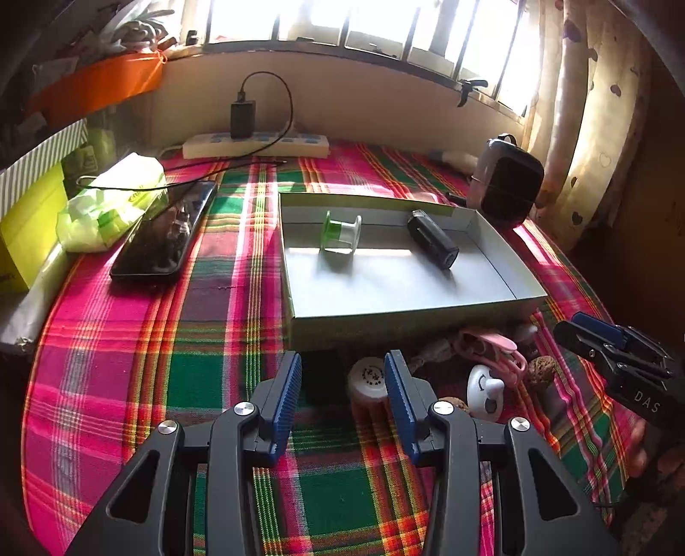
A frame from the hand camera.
Q1. How far away from the viewer does point x=418, y=249 sit? Use inches. Round it. Write numbers in words.
A1. Ten inches

Q2. How far away from the viewer does point x=391, y=205 sit? Use inches. Round it. Write numbers in words.
A2. Ten inches

Q3. How far away from the viewer does point x=257, y=215 sit? Use inches. Round it. Write numbers in words.
A3. Ten inches

Q4. How far away from the viewer does point x=391, y=235 sit? Use inches. Round it. Write numbers in words.
A4. Eleven inches

Q5. How far away from the viewer does point x=310, y=456 sit? Use inches. Round it. Write numbers in words.
A5. Five inches

Q6. How far away from the viewer does point x=260, y=145 sit? Use inches. Round it. Write numbers in words.
A6. Fourteen inches

Q7. Distance of point x=341, y=116 from the lens? Use inches. Round it. Write numbers in words.
A7. Eighteen inches

